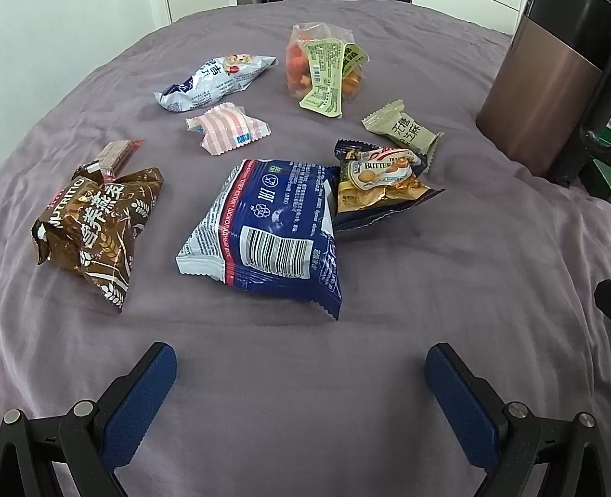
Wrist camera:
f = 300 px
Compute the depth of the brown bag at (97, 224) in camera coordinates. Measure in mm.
126 mm

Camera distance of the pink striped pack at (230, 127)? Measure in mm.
185 mm

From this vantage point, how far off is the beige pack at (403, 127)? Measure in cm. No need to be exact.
18 cm

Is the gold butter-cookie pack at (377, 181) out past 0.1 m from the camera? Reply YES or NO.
YES

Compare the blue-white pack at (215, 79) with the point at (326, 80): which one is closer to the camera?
the point at (326, 80)

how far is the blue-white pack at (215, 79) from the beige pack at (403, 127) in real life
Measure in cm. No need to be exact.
19 cm

